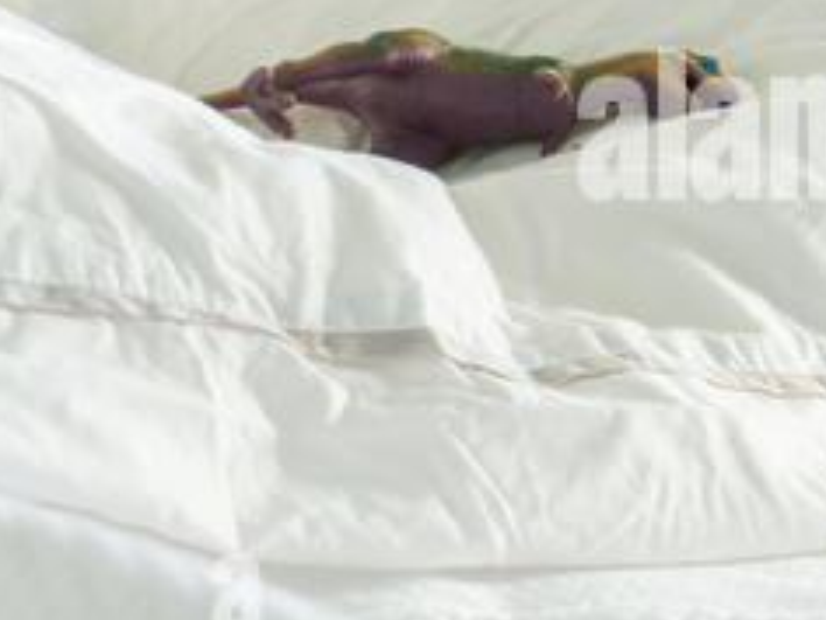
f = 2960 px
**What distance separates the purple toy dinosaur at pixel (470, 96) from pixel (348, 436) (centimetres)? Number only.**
30.1

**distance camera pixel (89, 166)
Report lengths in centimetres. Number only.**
124.9

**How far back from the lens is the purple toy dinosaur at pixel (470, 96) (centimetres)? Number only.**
146.2

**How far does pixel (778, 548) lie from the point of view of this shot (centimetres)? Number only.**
121.2

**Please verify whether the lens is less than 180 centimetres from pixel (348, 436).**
Yes.

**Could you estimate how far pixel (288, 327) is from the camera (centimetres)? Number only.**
122.9

